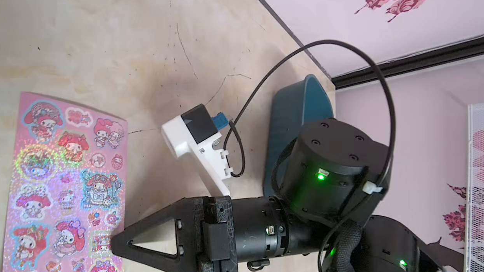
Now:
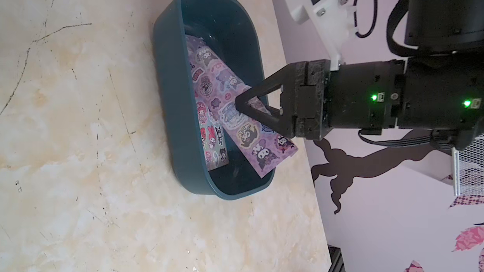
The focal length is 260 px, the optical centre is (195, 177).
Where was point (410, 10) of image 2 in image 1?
moved
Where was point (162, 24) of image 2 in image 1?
[288, 94]
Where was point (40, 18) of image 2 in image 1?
[234, 65]
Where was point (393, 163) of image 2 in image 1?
hidden
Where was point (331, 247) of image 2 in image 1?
out of view
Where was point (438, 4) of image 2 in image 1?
moved
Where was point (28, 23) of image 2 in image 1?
[229, 65]
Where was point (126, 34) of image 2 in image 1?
[263, 92]
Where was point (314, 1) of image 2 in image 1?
moved
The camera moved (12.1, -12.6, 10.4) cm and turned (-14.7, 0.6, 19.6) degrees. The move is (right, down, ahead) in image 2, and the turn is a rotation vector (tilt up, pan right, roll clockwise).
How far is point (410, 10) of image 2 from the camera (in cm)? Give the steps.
Match in image 1: it moved, so can't triangulate
Depth ≈ 19.9 cm
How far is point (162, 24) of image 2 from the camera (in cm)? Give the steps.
Match in image 1: (288, 94)
Lens distortion: small, but non-square pixels can throw off triangulation
Depth ≈ 29.4 cm
